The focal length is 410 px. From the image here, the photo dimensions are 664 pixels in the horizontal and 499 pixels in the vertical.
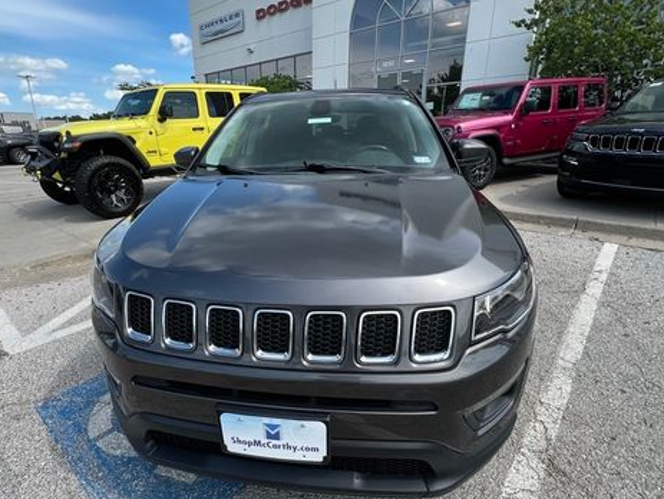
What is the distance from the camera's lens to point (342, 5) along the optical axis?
58.0ft

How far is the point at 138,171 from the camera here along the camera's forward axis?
6069 mm

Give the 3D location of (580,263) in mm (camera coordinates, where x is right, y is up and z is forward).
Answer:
(2385, -136, 4260)

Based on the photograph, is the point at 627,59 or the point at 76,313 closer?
the point at 76,313

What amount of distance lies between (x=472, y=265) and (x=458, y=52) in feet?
52.4

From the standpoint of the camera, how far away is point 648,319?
10.4ft

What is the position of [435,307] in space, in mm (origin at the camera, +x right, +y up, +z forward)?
(300, -174, 1256)

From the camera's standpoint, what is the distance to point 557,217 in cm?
557

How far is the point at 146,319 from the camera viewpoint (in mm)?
1321

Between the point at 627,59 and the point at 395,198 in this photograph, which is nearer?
the point at 395,198

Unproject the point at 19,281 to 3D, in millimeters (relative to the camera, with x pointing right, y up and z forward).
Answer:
(-3117, -323, 3749)

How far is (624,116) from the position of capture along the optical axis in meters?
5.95

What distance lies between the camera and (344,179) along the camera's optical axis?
2.12 m

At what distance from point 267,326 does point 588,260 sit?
4.11 meters

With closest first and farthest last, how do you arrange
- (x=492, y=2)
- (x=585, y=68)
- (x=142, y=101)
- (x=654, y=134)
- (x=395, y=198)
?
(x=395, y=198) → (x=654, y=134) → (x=142, y=101) → (x=585, y=68) → (x=492, y=2)

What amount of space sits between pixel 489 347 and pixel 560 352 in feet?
5.52

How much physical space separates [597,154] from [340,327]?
5582 mm

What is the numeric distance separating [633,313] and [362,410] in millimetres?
2905

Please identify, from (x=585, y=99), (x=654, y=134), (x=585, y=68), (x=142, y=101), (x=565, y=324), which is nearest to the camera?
(x=565, y=324)

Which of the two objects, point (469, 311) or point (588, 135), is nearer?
point (469, 311)

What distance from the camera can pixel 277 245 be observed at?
1427 mm

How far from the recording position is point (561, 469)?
1869 mm

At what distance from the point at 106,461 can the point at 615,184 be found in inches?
239
